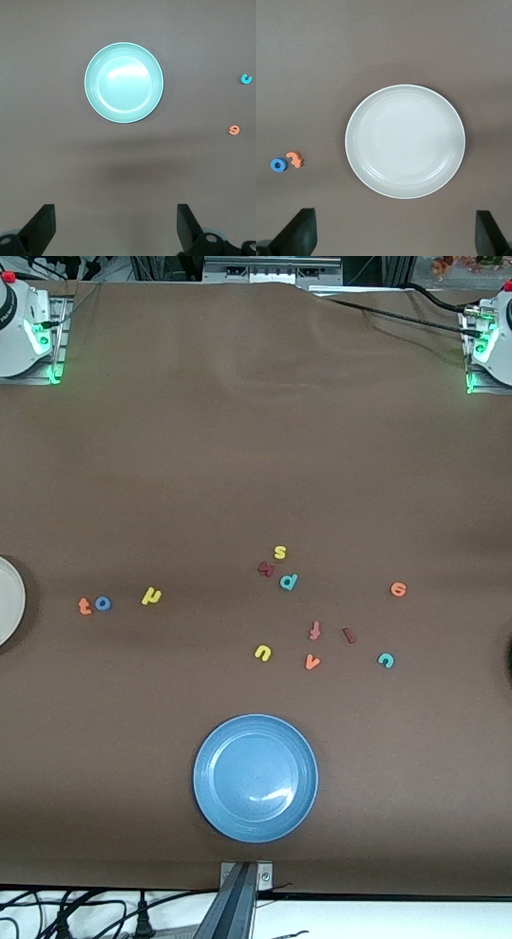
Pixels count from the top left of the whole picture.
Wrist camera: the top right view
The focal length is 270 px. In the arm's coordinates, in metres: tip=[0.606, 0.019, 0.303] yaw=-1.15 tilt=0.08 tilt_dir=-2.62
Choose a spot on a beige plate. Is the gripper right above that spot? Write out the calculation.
Beige plate: pixel (404, 141)
Where the gripper would land: (406, 118)
Error right in the image ~ -0.004 m
Error up in the image ~ -0.041 m
Image right, in the arm's axes = (cos(yaw), sin(yaw)) = (cos(-1.15), sin(-1.15)) = (0.408, -0.913)
Image up, in the arm's axes = (-sin(yaw), cos(yaw)) = (0.913, 0.408)
Move = error right * image right + error up * image up = -0.004 * (0.408, -0.913) + (-0.041) * (0.913, 0.408) = (-0.039, -0.013) m
Goal = tip + move = (0.606, 0.019) + (-0.039, -0.013) = (0.567, 0.006) m
Distance to move = sqrt((-0.039)**2 + (-0.013)**2) = 0.041 m
Lined up (within 0.02 m)? 0.041 >= 0.02, so no
